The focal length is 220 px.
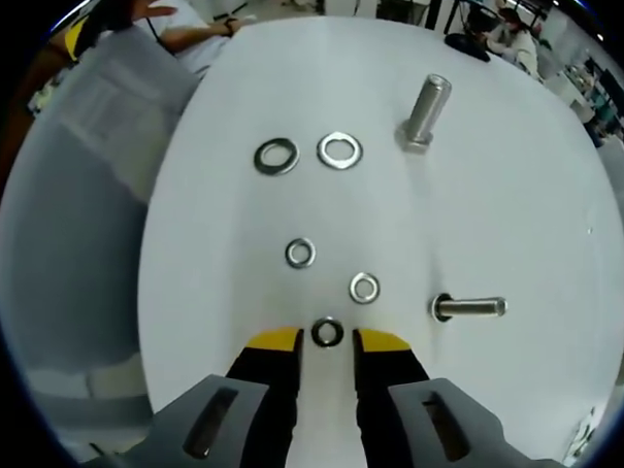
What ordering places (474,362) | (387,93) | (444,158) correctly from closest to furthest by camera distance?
(474,362) → (444,158) → (387,93)

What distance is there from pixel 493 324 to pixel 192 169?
272 mm

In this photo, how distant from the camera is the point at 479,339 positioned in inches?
4.26

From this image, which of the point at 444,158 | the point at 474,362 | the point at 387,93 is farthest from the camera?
the point at 387,93

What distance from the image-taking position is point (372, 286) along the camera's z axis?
0.127 meters

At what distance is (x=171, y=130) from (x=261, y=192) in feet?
0.571

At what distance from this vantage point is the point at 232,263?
0.447 feet

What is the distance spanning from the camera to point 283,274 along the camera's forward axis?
13.2cm

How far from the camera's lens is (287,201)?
5.77 inches

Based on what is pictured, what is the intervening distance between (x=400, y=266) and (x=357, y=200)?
0.171 feet

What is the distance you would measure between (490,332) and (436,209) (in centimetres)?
10.4

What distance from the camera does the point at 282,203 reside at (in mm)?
146

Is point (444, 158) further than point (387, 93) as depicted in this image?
No

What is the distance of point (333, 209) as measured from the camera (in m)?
0.143

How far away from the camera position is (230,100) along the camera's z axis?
0.616ft

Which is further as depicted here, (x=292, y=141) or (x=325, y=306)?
(x=292, y=141)

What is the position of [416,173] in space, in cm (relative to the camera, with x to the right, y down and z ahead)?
(7.8, -4.6, 14.8)

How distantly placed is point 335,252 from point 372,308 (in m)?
0.042

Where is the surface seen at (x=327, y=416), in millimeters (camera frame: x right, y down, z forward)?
(8, 116, 103)

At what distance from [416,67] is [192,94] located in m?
0.294

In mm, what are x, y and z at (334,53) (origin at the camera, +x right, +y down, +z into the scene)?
(26, -233, 209)

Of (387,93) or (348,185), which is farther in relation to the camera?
(387,93)

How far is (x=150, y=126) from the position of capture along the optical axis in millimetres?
183
